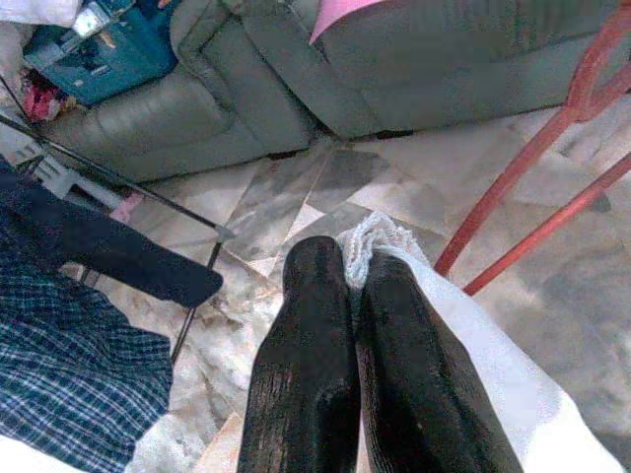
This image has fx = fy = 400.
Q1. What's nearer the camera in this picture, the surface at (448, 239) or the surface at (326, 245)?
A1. The surface at (326, 245) is closer to the camera.

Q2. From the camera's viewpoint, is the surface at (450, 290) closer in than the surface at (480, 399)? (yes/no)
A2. No.

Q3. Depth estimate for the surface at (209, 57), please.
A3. I'd estimate 105cm.

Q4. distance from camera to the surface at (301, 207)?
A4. 121cm from the camera.

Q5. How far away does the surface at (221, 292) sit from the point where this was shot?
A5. Around 119cm.

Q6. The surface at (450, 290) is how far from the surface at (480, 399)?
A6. Close to 5cm.

